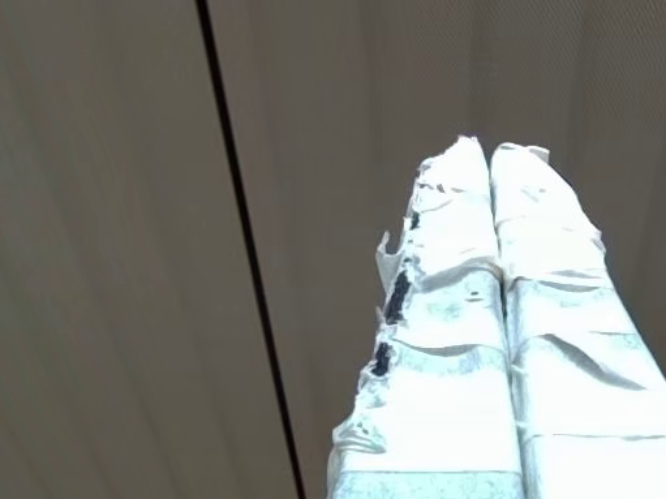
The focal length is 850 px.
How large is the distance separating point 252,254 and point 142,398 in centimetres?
13.9

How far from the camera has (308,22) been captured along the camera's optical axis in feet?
1.102

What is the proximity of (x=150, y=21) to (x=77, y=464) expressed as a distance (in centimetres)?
33.7

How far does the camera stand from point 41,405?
0.525 meters

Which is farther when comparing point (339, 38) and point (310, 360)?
point (310, 360)

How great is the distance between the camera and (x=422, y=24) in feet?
1.091

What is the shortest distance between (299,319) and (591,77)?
0.661ft

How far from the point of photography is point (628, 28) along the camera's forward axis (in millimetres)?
328

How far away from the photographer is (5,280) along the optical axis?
45.0 centimetres

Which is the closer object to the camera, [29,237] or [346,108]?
[346,108]

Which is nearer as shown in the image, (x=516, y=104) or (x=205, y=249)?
(x=516, y=104)

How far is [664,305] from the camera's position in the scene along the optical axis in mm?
438

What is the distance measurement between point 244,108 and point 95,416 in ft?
0.827

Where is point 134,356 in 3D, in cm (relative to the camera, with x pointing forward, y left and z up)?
(48.8, 10.8, -5.9)

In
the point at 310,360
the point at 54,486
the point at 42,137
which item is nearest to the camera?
the point at 42,137

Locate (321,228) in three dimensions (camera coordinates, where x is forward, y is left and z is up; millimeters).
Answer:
(411, 5, 10)

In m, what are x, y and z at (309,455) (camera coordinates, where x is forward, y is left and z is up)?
(0.552, 0.014, -0.131)

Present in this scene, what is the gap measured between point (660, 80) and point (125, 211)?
0.814 feet

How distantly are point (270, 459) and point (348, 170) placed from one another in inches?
9.61

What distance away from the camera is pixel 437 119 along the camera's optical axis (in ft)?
1.191

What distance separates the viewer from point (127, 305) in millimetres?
458

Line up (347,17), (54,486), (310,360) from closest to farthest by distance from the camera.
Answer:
(347,17) → (310,360) → (54,486)

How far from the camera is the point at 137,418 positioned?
52.8 cm
